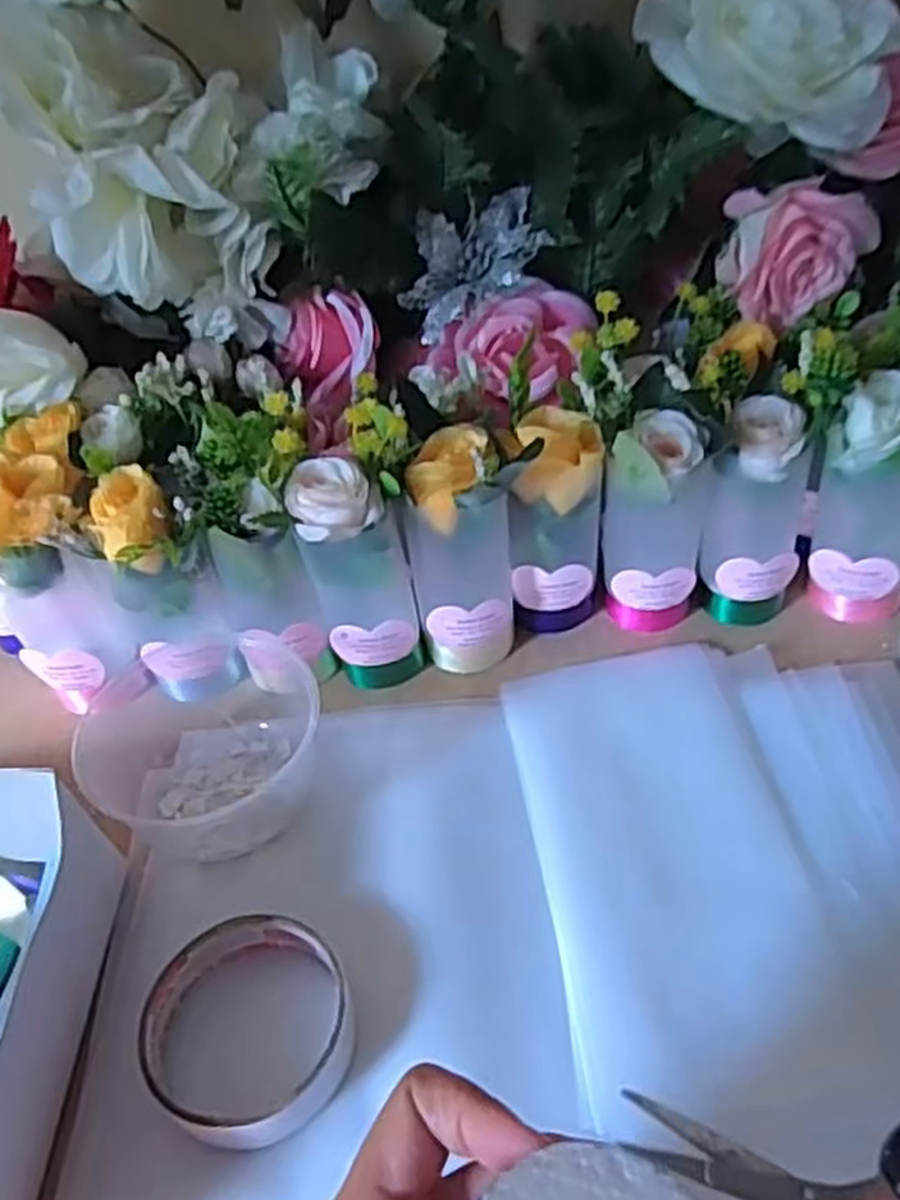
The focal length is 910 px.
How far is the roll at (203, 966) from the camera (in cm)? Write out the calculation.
Edges: (247, 914), (246, 1150)
Real size ≈ 9.4 cm
Apparent size = sqrt((247 - 246)^2 + (1150 - 914)^2) = 236 px
Distance = focal length * real size / apparent size = 910 * 9.4 / 236 = 36.2 cm
